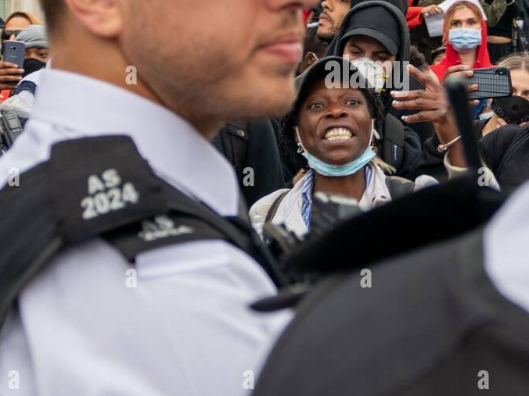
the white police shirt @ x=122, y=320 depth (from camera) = 6.1 ft.
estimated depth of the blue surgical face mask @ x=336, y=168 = 12.2 ft.
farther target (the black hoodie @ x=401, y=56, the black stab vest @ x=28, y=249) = The black hoodie.
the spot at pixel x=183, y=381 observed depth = 6.1 ft.
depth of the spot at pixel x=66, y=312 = 6.2 ft.
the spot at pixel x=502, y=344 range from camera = 5.0 ft.
